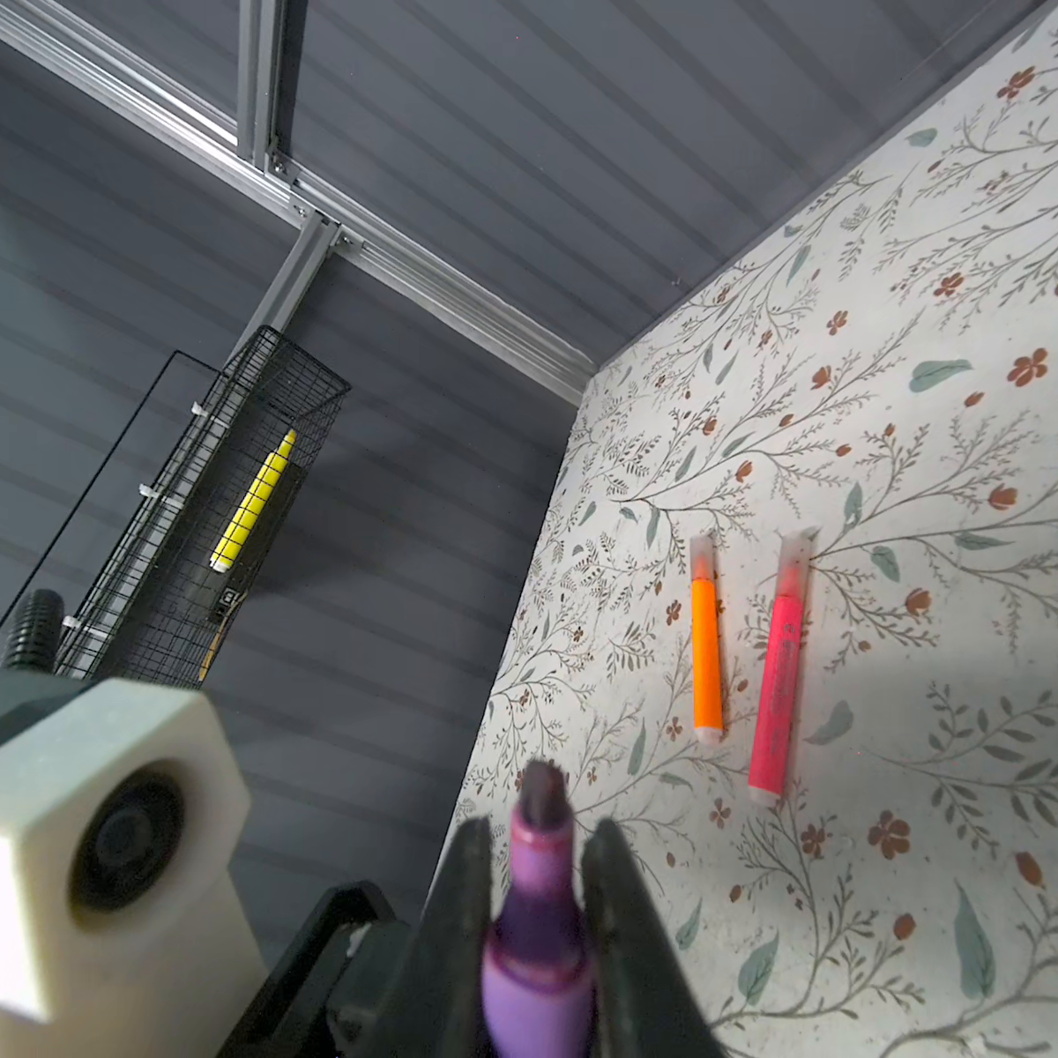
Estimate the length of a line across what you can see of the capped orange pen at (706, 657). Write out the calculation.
Physical span ≈ 13.1 cm
Edges: (703, 536), (709, 741)
Span in the image = √((709 - 703)² + (741 - 536)²) = 205 px
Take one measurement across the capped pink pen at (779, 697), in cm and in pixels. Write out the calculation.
Physical span ≈ 13.3 cm
Edges: (765, 798), (802, 533)
Span in the image = √((802 - 765)² + (798 - 533)²) = 268 px
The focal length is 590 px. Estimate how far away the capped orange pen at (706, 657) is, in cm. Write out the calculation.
Depth = focal length × physical span / span in the image = 590 × 13.1 / 205 = 37.7 cm
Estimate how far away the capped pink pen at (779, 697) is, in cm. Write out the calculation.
Depth = focal length × physical span / span in the image = 590 × 13.3 / 268 = 29.3 cm
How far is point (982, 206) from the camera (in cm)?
32.6
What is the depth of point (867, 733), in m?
0.261
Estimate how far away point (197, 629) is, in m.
0.571
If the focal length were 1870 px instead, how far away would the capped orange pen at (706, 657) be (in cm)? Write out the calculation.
Depth = focal length × physical span / span in the image = 1870 × 13.1 / 205 = 119.5 cm
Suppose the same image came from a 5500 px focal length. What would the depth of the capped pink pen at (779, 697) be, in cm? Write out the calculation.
Depth = focal length × physical span / span in the image = 5500 × 13.3 / 268 = 272.9 cm
